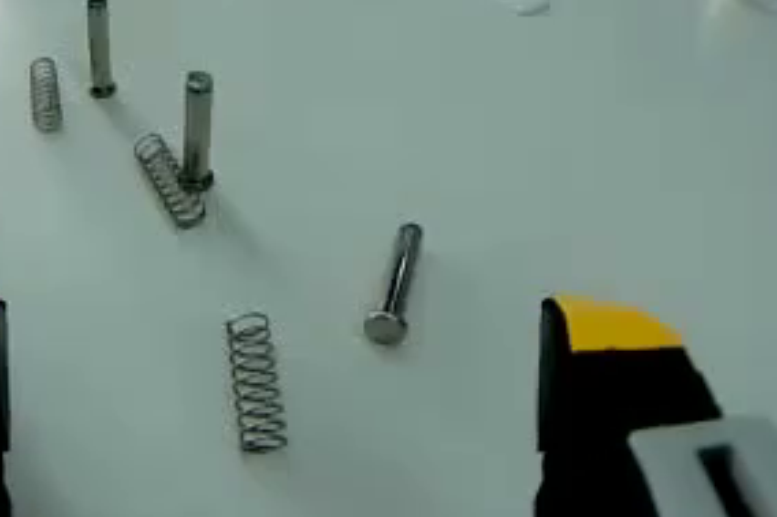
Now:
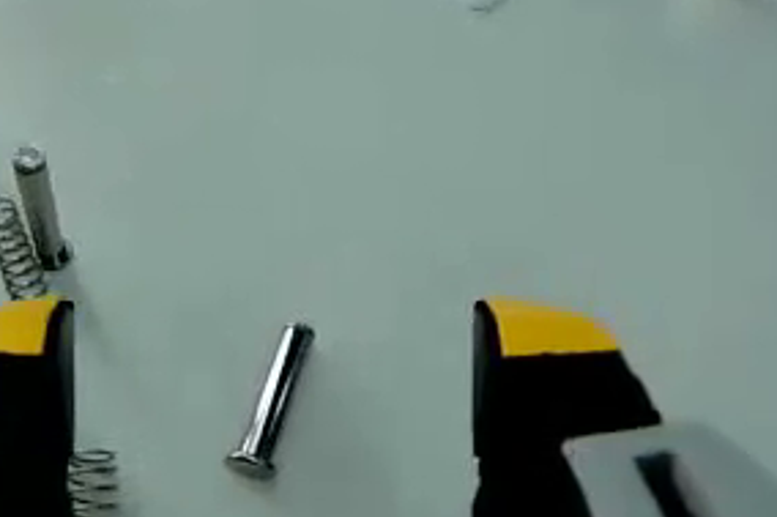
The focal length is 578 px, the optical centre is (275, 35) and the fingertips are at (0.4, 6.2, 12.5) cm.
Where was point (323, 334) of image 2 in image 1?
[428, 235]
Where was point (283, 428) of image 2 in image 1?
[407, 296]
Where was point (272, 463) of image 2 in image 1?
[404, 321]
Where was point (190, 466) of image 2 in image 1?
[330, 330]
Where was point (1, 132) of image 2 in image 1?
[137, 94]
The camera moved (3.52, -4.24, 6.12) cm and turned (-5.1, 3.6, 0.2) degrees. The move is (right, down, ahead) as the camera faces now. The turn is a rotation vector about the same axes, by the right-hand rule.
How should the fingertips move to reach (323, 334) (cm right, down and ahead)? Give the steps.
Match in image 1: (428, 235)
Lens distortion: too large to triangulate
Depth ≈ 19.3 cm
Right of the camera ≈ 1.8 cm
Down from the camera ≈ 11.1 cm
Offset = (right, down, depth) - fingertips = (1.8, 11.1, 19.3) - (0.4, 6.2, 12.5) = (1.4, 4.9, 6.8) cm
Between the fingers? no
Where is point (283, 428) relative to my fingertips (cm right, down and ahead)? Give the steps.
Match in image 1: (407, 296)
Lens distortion: too large to triangulate
Depth ≈ 15.9 cm
Right of the camera ≈ 0.3 cm
Down from the camera ≈ 13.0 cm
Offset = (right, down, depth) - fingertips = (0.3, 13.0, 15.9) - (0.4, 6.2, 12.5) = (-0.1, 6.8, 3.4) cm
Between the fingers? no
